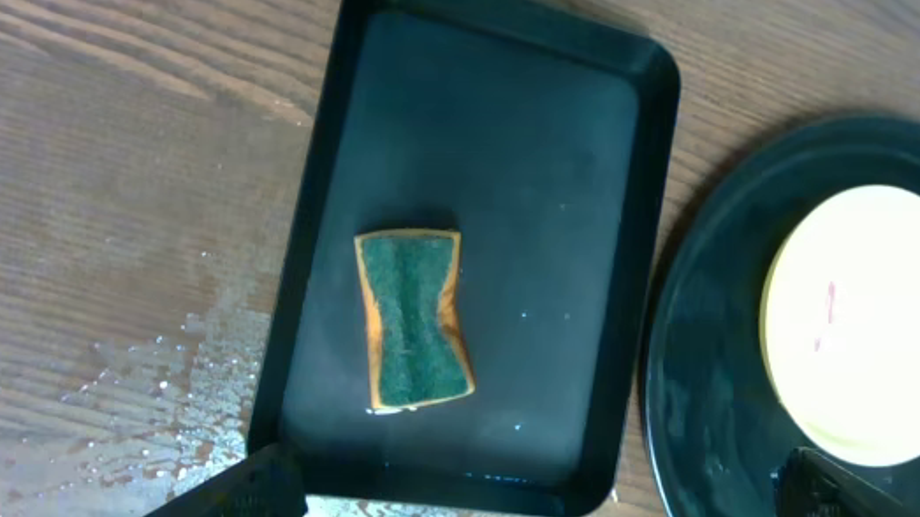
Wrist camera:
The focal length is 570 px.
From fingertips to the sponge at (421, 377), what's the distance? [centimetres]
20.8 cm away.
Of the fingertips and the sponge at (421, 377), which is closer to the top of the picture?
The sponge at (421, 377) is nearer the top of the picture than the fingertips.
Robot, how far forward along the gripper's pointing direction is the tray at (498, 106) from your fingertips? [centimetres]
27.6 cm along the approach axis.
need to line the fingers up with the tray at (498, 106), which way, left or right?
Left, I think.
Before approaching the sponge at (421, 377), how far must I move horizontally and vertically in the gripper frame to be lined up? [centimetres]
Move 6.1 cm to the left and 10.4 cm down.
